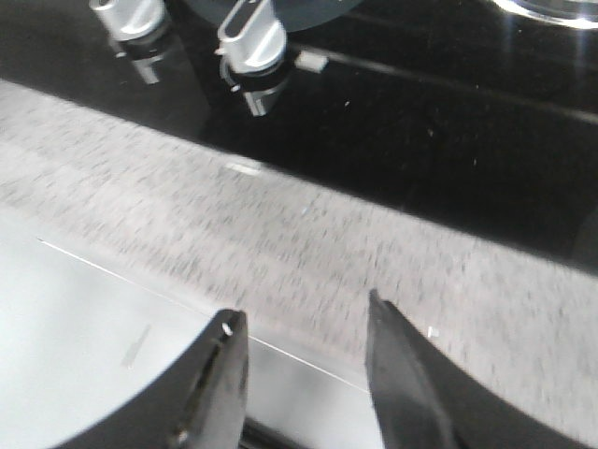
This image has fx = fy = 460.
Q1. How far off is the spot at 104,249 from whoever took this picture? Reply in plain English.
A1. The spot at 104,249 sits about 274 millimetres away.

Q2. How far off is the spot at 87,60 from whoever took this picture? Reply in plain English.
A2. The spot at 87,60 sits about 339 millimetres away.

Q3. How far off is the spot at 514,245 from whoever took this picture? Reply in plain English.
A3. The spot at 514,245 sits about 235 millimetres away.

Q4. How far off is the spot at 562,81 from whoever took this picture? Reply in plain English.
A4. The spot at 562,81 sits about 267 millimetres away.

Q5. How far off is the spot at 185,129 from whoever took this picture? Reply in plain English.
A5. The spot at 185,129 sits about 299 millimetres away.

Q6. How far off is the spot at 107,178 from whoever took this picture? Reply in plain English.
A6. The spot at 107,178 sits about 295 millimetres away.

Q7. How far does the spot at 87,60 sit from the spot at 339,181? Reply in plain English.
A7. Just about 214 millimetres.

